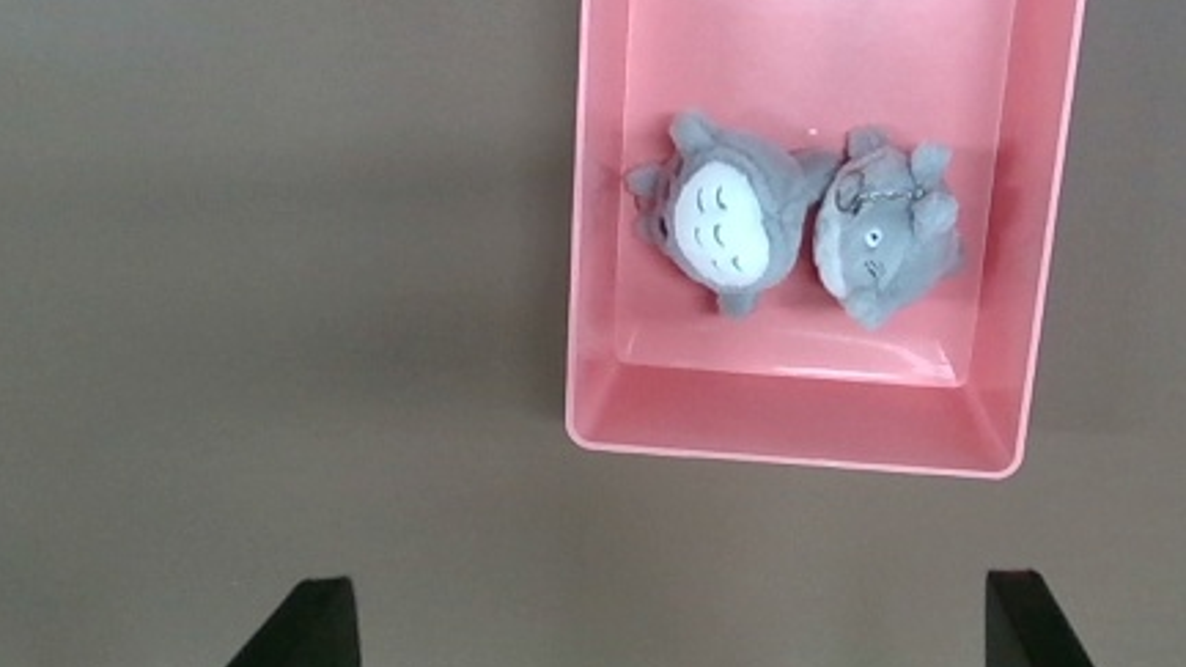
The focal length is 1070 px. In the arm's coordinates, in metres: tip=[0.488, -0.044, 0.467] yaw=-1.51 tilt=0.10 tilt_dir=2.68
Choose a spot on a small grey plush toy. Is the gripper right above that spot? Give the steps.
Small grey plush toy: at (726, 207)
Where the gripper would land: (752, 162)
Error right in the picture ≈ -0.014 m
Error up in the picture ≈ -0.023 m
Picture right, in the arm's axes = (cos(yaw), sin(yaw)) = (cos(-1.51), sin(-1.51)) = (0.061, -0.998)
Picture up, in the arm's axes = (-sin(yaw), cos(yaw)) = (0.998, 0.061)
Move = error right × picture right + error up × picture up = -0.014 × (0.061, -0.998) + (-0.023) × (0.998, 0.061) = (-0.024, 0.013) m
Target = tip + move = (0.488, -0.044) + (-0.024, 0.013) = (0.464, -0.031) m
Distance to move = √((-0.024)² + 0.013²) = 0.027 m
Lined up (within 0.02 m)? 0.027 ≥ 0.02, so no
